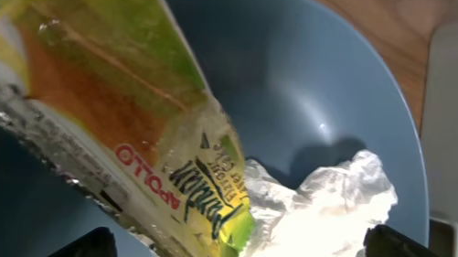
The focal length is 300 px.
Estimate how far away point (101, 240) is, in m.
0.089
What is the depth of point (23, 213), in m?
0.085
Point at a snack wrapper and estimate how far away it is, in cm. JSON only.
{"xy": [69, 58], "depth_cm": 6.2}
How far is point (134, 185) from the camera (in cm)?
7.7
